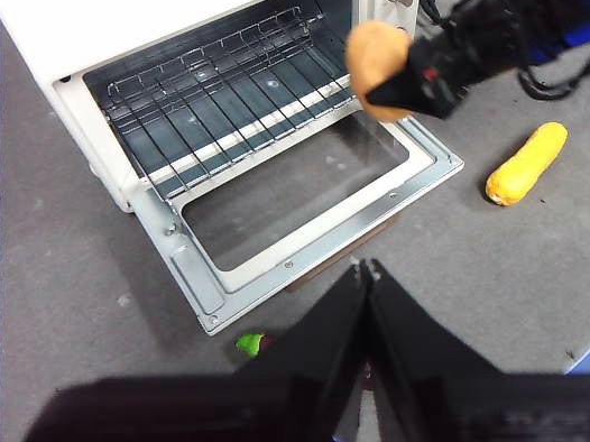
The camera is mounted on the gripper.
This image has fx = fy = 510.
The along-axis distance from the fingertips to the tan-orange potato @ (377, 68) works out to 30.6cm.
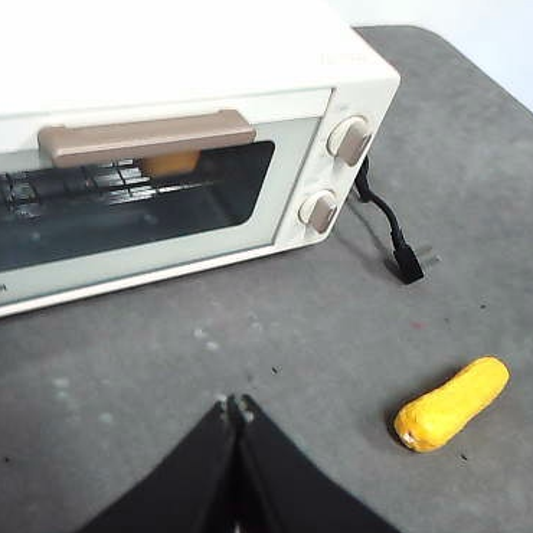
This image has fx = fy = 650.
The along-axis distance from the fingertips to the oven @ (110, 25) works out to 36.3cm.
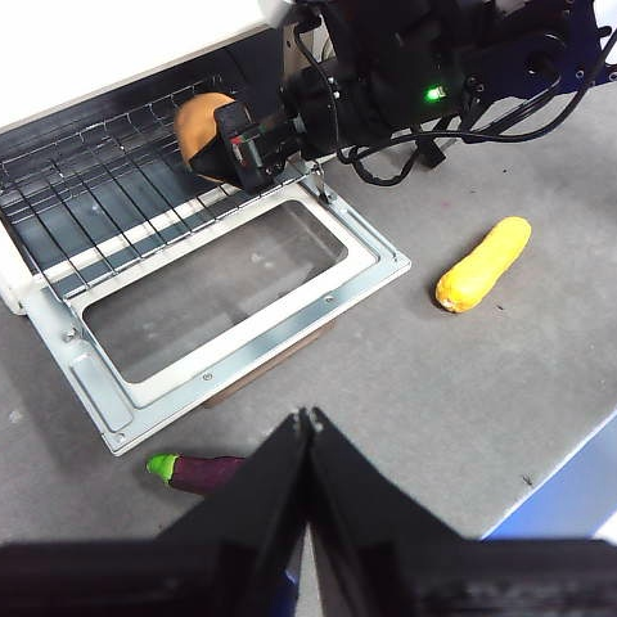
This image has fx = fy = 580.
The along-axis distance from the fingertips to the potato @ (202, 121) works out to 36.6cm.
